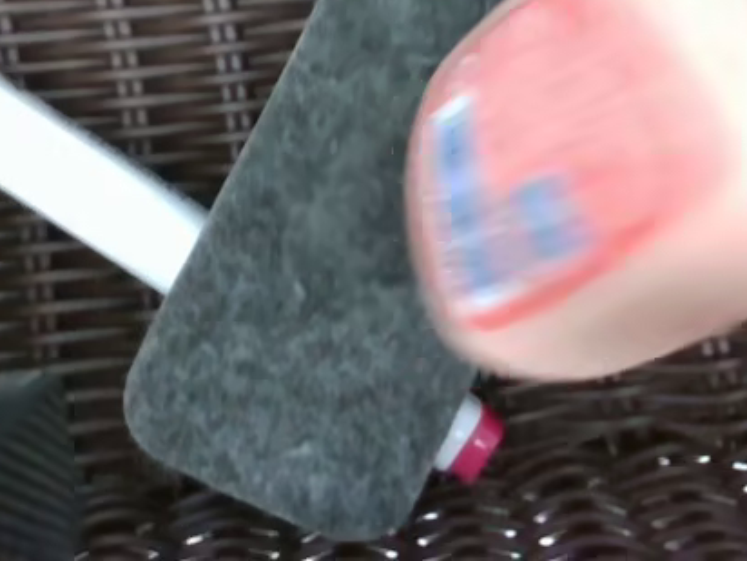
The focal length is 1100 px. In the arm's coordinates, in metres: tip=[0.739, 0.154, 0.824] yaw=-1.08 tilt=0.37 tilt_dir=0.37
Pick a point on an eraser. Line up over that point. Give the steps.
Eraser: pixel (341, 216)
Spot straight below the gripper: (407, 307)
Error right in the image ≈ -0.010 m
Error up in the image ≈ 0.015 m
Image right, in the arm's axes = (cos(yaw), sin(yaw)) = (cos(-1.08), sin(-1.08)) = (0.471, -0.882)
Image up, in the arm's axes = (-sin(yaw), cos(yaw)) = (0.882, 0.471)
Move = error right × image right + error up × image up = -0.010 × (0.471, -0.882) + 0.015 × (0.882, 0.471) = (0.009, 0.016) m
Target = tip + move = (0.739, 0.154) + (0.009, 0.016) = (0.748, 0.170) m
Length of the move = √(0.009² + 0.016²) = 0.018 m
Lined up to begin with (within 0.02 m)? 0.018 < 0.02, so yes
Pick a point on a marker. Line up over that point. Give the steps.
Marker: pixel (33, 146)
Spot straight below the gripper: (407, 307)
Error right in the image ≈ -0.063 m
Error up in the image ≈ 0.026 m
Image right, in the arm's axes = (cos(yaw), sin(yaw)) = (cos(-1.08), sin(-1.08)) = (0.471, -0.882)
Image up, in the arm's axes = (-sin(yaw), cos(yaw)) = (0.882, 0.471)
Move = error right × image right + error up × image up = -0.063 × (0.471, -0.882) + 0.026 × (0.882, 0.471) = (-0.007, 0.068) m
Target = tip + move = (0.739, 0.154) + (-0.007, 0.068) = (0.732, 0.222) m
Length of the move = √((-0.007)² + 0.068²) = 0.068 m
Lined up to begin with (within 0.02 m)? 0.068 ≥ 0.02, so no
